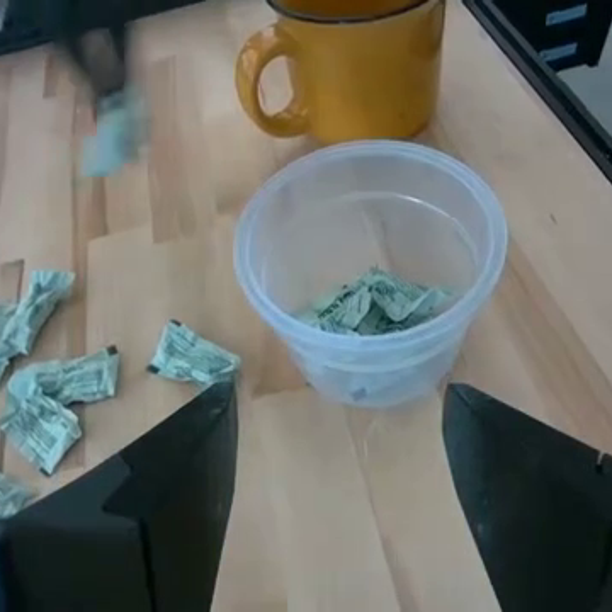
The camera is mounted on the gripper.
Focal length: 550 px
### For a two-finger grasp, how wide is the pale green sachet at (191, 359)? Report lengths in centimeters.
2.4 centimeters

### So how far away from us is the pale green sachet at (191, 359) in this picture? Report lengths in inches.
11.2 inches

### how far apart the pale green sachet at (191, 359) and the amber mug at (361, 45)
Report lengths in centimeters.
19.4 centimeters

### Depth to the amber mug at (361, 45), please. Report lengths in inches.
11.9 inches

